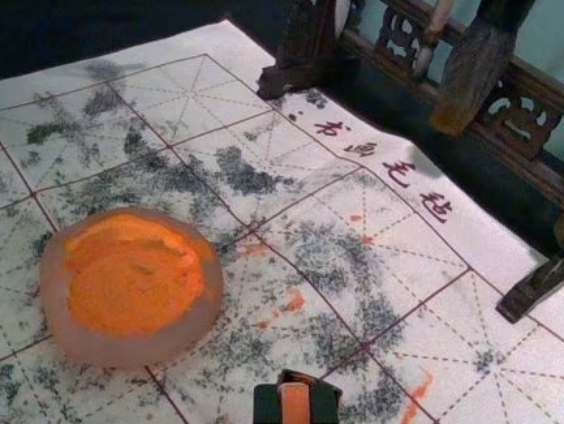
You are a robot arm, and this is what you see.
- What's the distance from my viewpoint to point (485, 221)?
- 351 mm
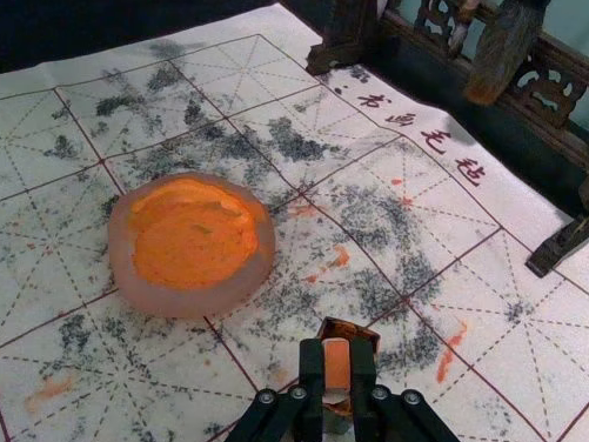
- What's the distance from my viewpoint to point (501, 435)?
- 222 mm
